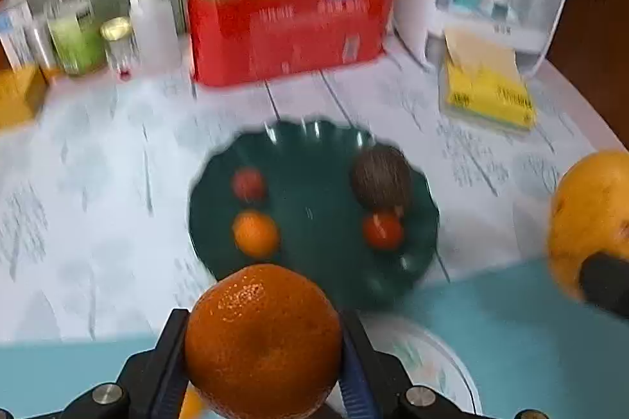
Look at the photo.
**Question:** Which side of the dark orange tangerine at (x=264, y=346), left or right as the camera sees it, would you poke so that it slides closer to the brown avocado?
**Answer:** left

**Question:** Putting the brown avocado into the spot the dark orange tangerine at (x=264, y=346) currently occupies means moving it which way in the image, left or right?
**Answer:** left

